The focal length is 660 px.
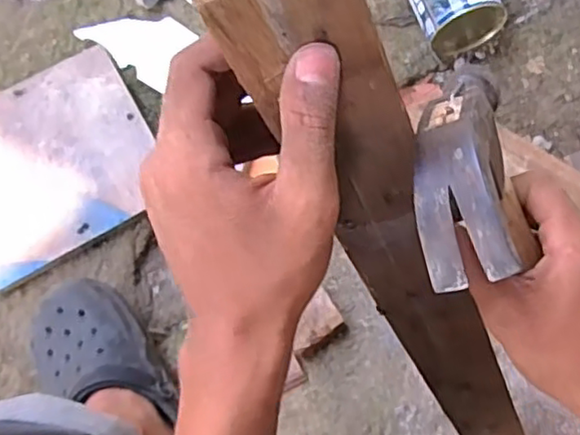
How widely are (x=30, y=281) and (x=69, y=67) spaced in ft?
0.963

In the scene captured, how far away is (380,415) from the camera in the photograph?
0.773 metres

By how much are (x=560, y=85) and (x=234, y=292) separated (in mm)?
719

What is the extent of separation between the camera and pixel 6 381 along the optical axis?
854 millimetres

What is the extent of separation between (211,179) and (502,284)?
0.492ft

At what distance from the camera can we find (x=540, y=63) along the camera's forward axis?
2.778 ft

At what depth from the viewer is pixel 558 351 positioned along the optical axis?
29.5 centimetres

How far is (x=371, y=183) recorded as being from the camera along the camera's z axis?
0.312 meters

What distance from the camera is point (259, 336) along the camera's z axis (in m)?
0.271

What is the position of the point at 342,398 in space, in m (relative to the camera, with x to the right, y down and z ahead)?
(0.066, 0.210, 0.785)

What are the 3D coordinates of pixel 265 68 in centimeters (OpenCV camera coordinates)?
(-0.8, -5.7, 25.1)

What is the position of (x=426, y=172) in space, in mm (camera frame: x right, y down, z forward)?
(59, -20, 276)

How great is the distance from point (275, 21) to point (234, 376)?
0.139 m

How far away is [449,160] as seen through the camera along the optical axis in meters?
0.271

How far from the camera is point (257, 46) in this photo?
24.3 cm

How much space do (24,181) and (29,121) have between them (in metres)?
0.085

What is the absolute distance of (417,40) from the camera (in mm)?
893
